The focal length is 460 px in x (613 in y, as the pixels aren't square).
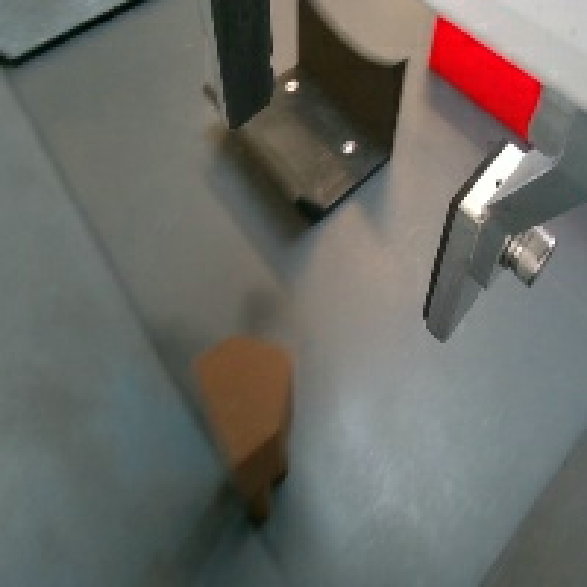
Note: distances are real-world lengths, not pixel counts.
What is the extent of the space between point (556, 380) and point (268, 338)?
194 mm

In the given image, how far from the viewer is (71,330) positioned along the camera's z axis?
10.57 inches

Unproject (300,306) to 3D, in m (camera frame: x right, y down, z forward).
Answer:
(0.005, 0.007, 0.325)

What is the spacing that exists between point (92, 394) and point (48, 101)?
270mm

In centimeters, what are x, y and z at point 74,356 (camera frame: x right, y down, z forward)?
(-12.0, 2.6, 25.7)

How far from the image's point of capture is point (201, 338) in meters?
0.316

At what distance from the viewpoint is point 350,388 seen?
0.298 meters

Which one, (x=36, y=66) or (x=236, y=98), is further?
(x=36, y=66)

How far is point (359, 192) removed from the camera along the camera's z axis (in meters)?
0.369

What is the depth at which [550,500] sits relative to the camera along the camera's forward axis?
253 mm

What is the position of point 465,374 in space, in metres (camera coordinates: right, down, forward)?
(0.115, 0.040, 0.301)

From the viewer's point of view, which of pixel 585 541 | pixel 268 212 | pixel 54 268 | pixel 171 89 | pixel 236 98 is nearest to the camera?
pixel 236 98

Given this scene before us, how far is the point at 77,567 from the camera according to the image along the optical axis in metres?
0.188

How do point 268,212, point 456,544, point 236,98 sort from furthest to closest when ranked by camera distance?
1. point 268,212
2. point 456,544
3. point 236,98

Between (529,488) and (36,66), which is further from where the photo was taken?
(36,66)

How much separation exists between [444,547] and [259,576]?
0.344 ft

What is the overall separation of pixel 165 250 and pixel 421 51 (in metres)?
0.289

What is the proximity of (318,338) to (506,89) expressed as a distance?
239 mm

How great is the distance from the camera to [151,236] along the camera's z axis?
35.3 centimetres

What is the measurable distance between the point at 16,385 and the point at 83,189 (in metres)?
0.182

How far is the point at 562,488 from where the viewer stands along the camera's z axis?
0.255 meters

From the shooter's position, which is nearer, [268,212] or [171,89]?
[268,212]

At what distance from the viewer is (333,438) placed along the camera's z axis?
285 millimetres
